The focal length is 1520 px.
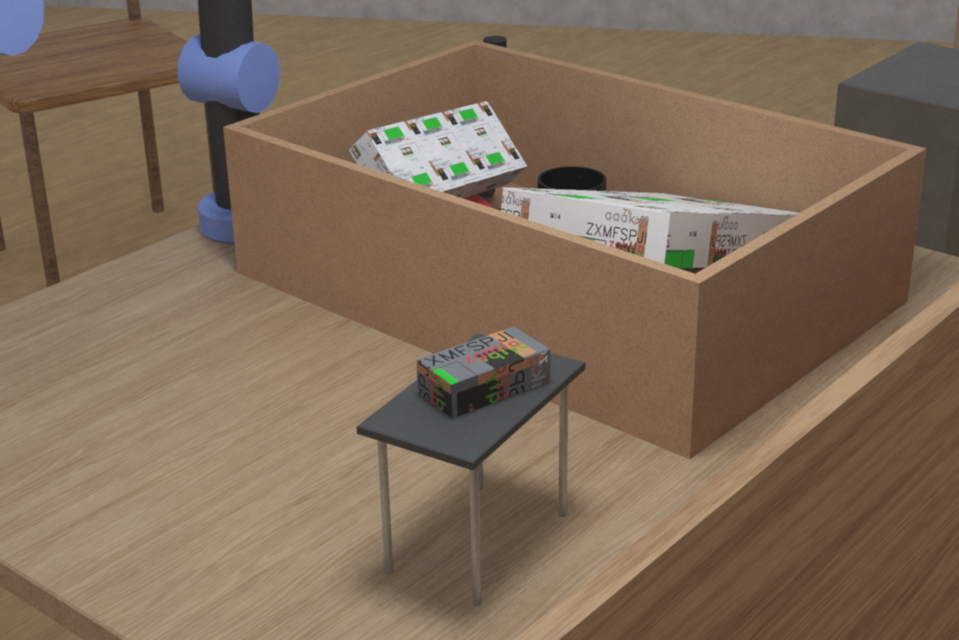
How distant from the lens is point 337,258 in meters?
1.55

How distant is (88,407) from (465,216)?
0.40 m

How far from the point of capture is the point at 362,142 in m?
1.55

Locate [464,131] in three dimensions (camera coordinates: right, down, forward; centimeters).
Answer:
(-1.6, -20.2, 163.0)

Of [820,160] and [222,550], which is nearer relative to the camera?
[222,550]

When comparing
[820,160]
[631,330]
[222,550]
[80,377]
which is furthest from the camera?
[820,160]

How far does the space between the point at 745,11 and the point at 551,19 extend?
0.62 meters

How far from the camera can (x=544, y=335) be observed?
1.39 meters

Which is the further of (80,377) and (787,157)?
(787,157)

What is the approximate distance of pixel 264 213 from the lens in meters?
1.61

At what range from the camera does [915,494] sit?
127.2 centimetres

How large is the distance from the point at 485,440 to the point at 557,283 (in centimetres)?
29.4

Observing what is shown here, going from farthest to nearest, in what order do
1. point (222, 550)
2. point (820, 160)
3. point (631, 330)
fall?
point (820, 160) → point (631, 330) → point (222, 550)

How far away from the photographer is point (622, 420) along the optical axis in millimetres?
1360

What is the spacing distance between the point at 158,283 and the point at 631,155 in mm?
554

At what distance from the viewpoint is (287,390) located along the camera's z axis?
1.44m

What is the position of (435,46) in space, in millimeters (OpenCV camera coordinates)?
(-136, -848, 4718)

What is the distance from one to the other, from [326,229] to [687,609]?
2.272 ft

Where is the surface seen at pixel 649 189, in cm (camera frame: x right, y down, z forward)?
(19.6, -15.0, 174.8)

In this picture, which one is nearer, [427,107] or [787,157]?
[787,157]

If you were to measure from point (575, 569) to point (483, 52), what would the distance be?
845 mm

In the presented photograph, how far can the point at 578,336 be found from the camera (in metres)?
1.36

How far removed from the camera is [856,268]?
146.8 cm
